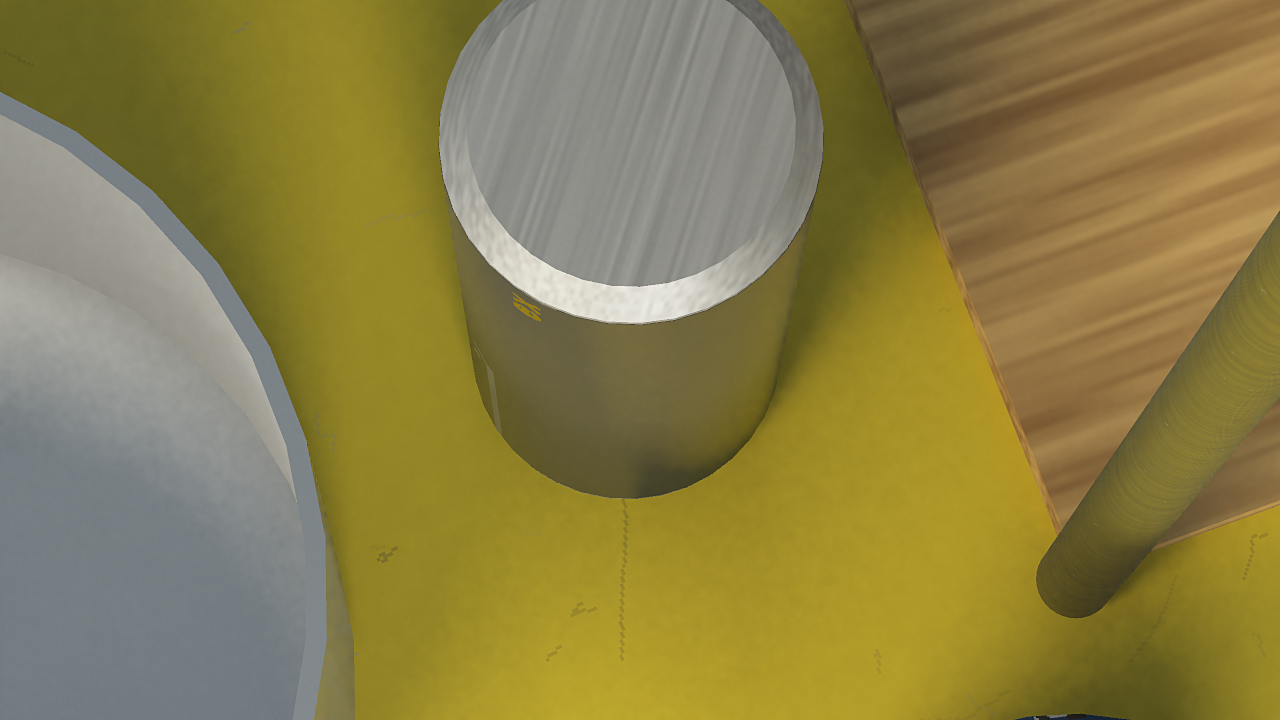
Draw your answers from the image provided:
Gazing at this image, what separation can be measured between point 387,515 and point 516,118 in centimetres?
14.0

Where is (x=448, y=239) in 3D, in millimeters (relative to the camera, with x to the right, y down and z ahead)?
(-33, -21, 619)

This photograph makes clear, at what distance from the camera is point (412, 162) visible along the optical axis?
2.042 feet

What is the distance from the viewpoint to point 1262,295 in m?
0.40

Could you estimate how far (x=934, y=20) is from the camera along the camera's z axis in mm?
622

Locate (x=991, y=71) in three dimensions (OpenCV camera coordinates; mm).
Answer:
(61, -50, 620)

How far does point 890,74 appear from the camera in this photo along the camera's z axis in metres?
0.62

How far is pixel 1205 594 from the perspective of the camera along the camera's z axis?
23.86 inches

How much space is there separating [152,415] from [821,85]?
0.428 ft

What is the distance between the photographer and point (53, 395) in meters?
0.61

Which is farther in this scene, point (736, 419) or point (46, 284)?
point (46, 284)

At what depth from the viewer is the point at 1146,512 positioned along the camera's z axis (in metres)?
0.51

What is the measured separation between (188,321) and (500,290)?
100 mm

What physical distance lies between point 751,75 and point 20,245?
16.9 centimetres

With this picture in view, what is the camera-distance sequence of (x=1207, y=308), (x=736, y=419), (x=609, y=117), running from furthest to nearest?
(x=1207, y=308) > (x=736, y=419) > (x=609, y=117)

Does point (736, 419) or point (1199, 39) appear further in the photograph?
point (1199, 39)

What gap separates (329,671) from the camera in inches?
20.54
